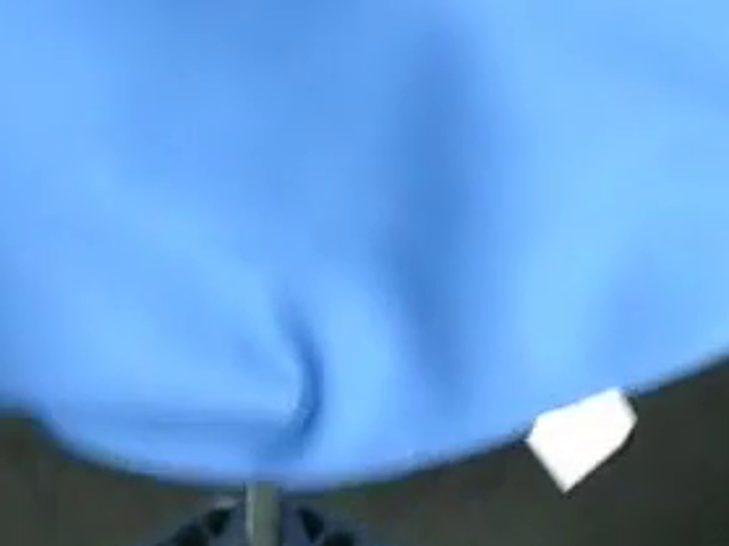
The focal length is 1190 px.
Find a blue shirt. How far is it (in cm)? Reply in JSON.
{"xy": [408, 92], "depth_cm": 17.2}
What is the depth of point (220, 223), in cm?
17.4
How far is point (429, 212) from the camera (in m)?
0.17
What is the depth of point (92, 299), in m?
0.17
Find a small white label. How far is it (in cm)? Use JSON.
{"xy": [583, 434], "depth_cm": 19.0}
